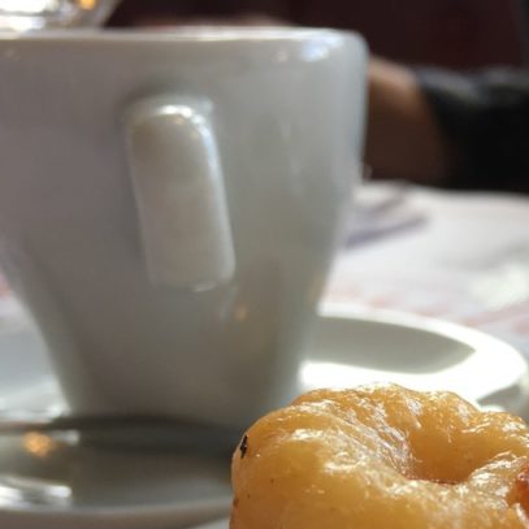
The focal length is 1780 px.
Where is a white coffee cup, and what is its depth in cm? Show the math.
Location: (161, 200)
Endpoints: (1, 37), (302, 364)
Size in the image = sqrt((302 - 1)^2 + (364 - 37)^2) = 444 px
Physical size: about 6.3 cm
Distance = focal length * physical size / size in the image = 1780 * 6.3 / 444 = 25.3 cm
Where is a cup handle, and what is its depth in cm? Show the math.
Location: (178, 193)
Endpoints: (161, 98), (198, 289)
Size in the image = sqrt((198 - 161)^2 + (289 - 98)^2) = 195 px
Physical size: about 2.7 cm
Distance = focal length * physical size / size in the image = 1780 * 2.7 / 195 = 24.6 cm
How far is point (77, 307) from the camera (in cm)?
25.7
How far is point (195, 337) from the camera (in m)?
0.26
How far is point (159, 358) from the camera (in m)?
0.26
